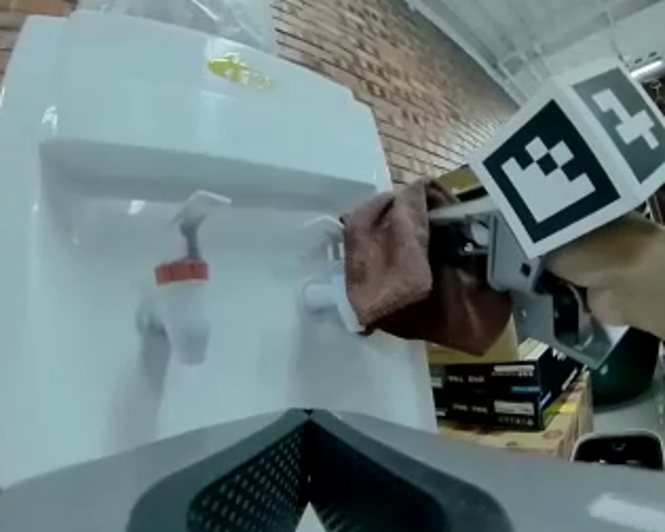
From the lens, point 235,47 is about 19.7 centimeters away.
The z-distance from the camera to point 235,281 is 20.2 centimeters.
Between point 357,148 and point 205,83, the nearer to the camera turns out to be point 205,83.
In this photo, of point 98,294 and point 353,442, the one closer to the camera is point 353,442.
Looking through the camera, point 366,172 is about 26.1 centimeters away.
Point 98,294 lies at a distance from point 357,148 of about 22.1 centimeters.
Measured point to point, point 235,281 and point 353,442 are 14.3 centimeters apart.
